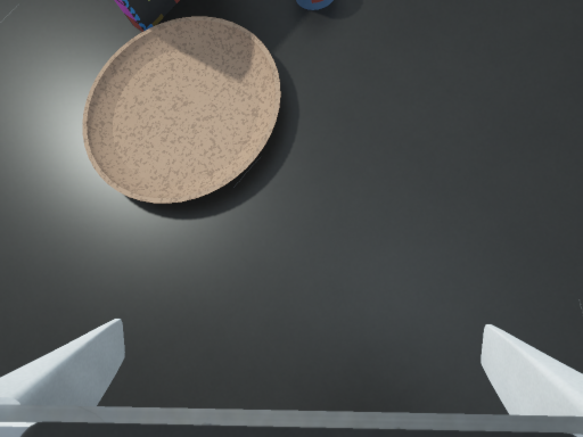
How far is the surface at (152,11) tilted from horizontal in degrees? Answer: around 90 deg
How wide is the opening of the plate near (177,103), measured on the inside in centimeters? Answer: around 12.7 centimetres
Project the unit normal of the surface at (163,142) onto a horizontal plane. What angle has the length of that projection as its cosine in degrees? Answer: around 90 deg
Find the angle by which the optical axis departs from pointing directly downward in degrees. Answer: around 20 deg
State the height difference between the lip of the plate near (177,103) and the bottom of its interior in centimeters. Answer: around 1.0 centimetres
